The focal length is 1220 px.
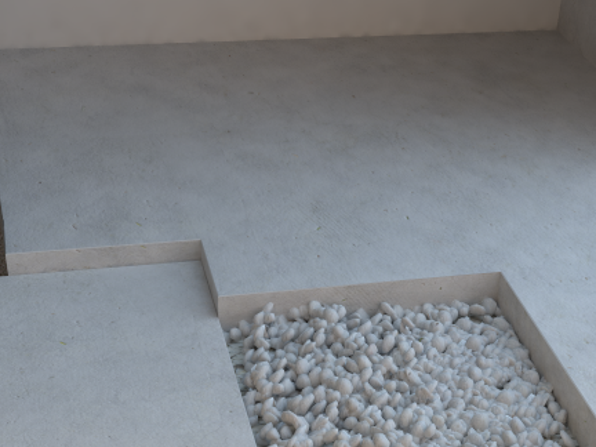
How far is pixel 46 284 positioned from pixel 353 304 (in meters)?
0.75

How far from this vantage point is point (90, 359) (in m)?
2.75

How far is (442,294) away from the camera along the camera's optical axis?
3015mm

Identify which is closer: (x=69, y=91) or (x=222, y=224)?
(x=222, y=224)

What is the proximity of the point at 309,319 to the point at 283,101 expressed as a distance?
1.11 m

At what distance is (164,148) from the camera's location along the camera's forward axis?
3.56 metres

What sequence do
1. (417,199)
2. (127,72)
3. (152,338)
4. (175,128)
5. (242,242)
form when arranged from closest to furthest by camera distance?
1. (152,338)
2. (242,242)
3. (417,199)
4. (175,128)
5. (127,72)

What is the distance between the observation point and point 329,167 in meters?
3.49

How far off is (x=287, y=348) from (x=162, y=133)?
104 centimetres

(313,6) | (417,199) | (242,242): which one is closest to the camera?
(242,242)

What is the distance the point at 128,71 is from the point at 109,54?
0.49 feet

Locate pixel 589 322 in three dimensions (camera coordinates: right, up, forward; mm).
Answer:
(684, -226, 2825)

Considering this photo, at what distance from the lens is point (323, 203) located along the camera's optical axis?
3304 millimetres

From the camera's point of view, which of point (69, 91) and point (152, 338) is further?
point (69, 91)

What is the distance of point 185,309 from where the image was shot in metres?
2.94

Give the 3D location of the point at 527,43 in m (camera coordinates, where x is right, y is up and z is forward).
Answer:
(0.81, 0.63, 4.40)

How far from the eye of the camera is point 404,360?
2.78 metres

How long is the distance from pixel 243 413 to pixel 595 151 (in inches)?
62.3

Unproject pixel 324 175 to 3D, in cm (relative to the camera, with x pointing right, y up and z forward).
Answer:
(8, 13, 345)

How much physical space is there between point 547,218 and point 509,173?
10.7 inches

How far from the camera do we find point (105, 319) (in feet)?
9.50

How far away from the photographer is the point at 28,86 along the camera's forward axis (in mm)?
3912

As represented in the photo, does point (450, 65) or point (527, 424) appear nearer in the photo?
point (527, 424)
